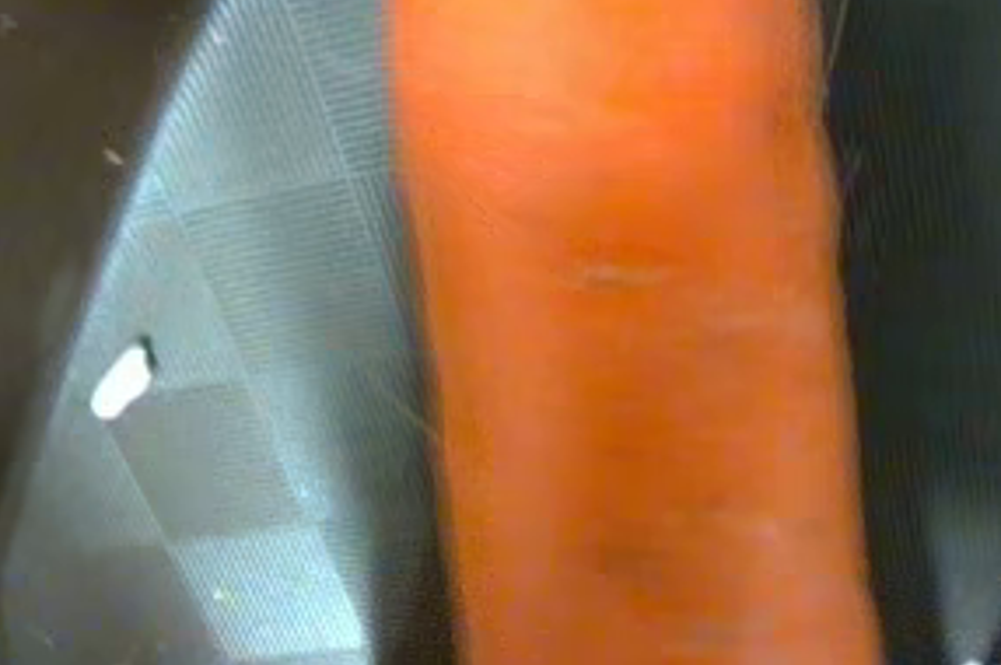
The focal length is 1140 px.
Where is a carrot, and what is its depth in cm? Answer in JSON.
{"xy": [603, 15], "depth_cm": 6.0}
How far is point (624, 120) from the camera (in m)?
0.062
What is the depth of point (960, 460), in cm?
7.9
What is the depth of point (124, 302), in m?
0.079
